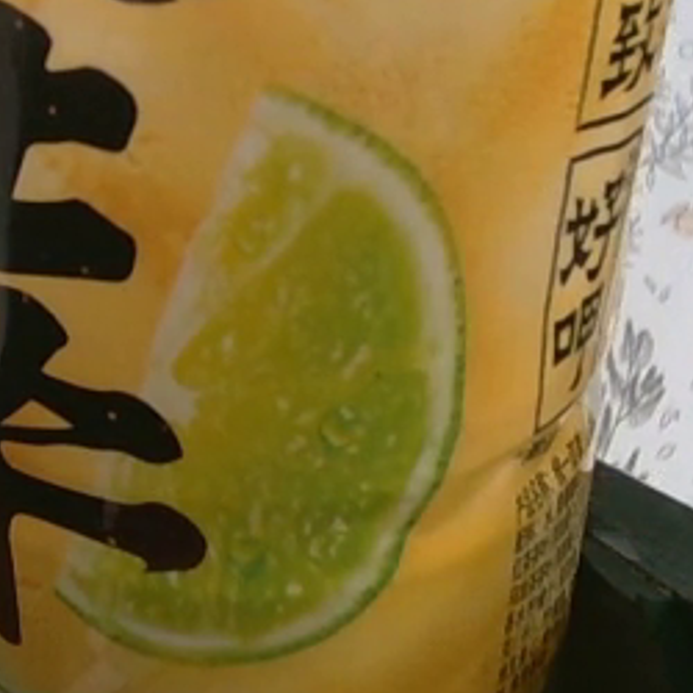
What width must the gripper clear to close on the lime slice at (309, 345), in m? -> 0.019 m
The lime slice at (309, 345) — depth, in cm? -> 6.1 cm
